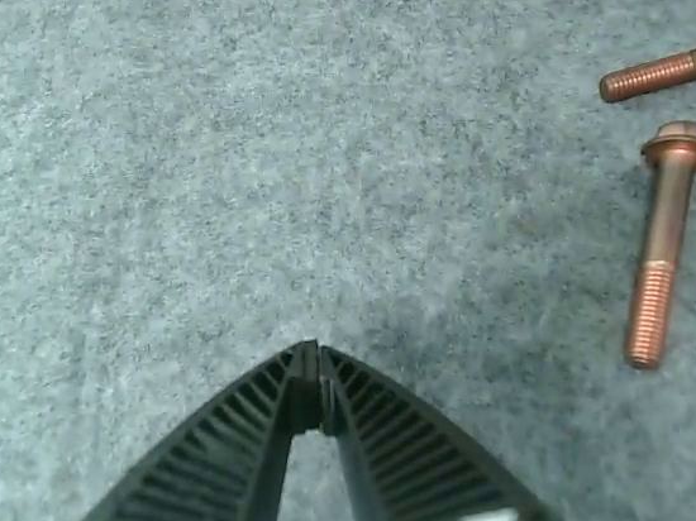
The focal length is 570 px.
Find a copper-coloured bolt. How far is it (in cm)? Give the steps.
Pixel: (680, 152)
Opposite edges: (626, 342), (688, 122)
Apparent span = sqrt((688 - 626)**2 + (342 - 122)**2) = 229 px
True span ~ 6.9 cm
Distance from the camera = focal length * true span / apparent span = 570 * 6.9 / 229 = 17.2 cm
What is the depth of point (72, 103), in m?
0.22
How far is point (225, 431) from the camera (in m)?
0.10
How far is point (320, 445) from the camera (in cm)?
16.1
